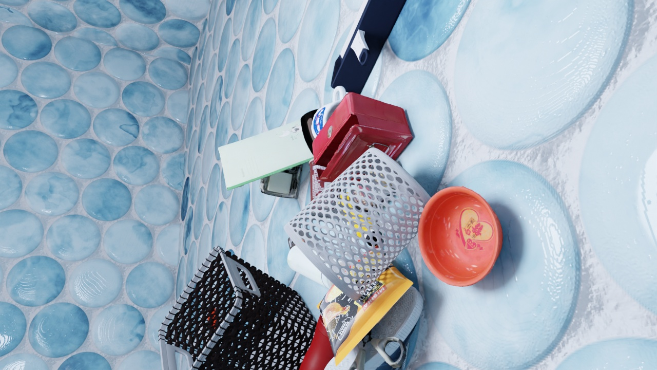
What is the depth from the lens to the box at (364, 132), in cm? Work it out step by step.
Edges: (315, 138), (412, 138)
Real size across the line of sight ≈ 17.6 cm
Apparent size = 412 - 315 = 97 px
Focal length ≈ 470 px
Depth = focal length · real size / apparent size = 470 · 17.6 / 97 = 85.3 cm
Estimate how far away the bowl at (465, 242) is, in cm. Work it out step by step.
Edges: (460, 186), (460, 286)
Real size across the line of sight ≈ 13.3 cm
Apparent size = 286 - 186 = 100 px
Depth = focal length · real size / apparent size = 470 · 13.3 / 100 = 62.5 cm
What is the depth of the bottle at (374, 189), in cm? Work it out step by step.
Edges: (342, 185), (406, 186)
Real size across the line of sight ≈ 11.6 cm
Apparent size = √((406 - 342)² + (186 - 185)²) = 64 px
Depth = focal length · real size / apparent size = 470 · 11.6 / 64 = 85.2 cm
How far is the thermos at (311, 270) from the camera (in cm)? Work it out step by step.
Edges: (290, 248), (329, 288)
Real size across the line of sight ≈ 11.9 cm
Apparent size = √((329 - 290)² + (288 - 248)²) = 56 px
Depth = focal length · real size / apparent size = 470 · 11.9 / 56 = 99.9 cm
